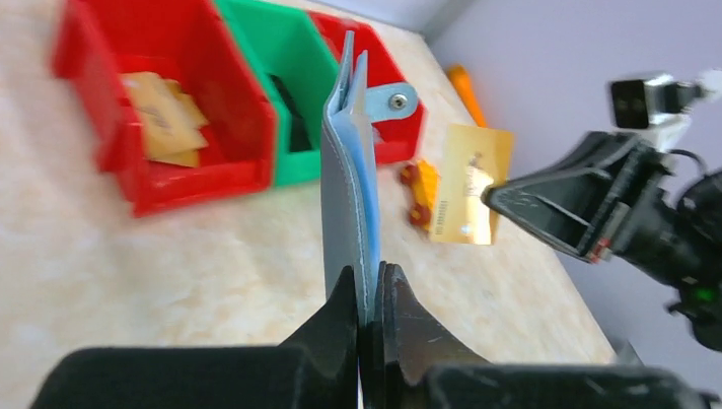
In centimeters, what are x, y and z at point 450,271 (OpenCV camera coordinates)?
(11.3, 8.4, 54.6)

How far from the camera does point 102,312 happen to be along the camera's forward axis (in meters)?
0.286

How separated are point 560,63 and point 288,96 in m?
0.540

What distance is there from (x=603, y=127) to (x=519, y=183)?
544 millimetres

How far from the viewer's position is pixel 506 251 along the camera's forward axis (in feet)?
2.180

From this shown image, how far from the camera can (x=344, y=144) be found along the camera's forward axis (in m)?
0.133

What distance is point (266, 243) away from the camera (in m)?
0.394

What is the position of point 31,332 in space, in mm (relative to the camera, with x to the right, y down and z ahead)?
(-193, 75, 258)

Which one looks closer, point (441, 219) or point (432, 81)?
point (441, 219)

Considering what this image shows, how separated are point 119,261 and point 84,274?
0.023 metres

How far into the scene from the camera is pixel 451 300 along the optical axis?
1.695 feet

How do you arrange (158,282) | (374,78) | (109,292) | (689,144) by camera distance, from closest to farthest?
1. (109,292)
2. (158,282)
3. (374,78)
4. (689,144)

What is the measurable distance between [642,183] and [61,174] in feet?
1.388

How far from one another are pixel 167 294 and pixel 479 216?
9.18 inches

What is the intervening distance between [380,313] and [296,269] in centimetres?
30.8

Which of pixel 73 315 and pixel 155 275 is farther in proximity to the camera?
pixel 155 275

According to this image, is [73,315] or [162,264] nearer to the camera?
[73,315]

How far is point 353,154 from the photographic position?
0.425 feet

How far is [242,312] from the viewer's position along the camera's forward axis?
34.6cm

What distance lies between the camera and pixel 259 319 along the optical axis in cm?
35.2

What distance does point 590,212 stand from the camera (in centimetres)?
32.2

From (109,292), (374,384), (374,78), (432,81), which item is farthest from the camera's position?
(432,81)

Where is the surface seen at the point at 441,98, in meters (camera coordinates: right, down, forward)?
(0.148, -0.193, 0.805)
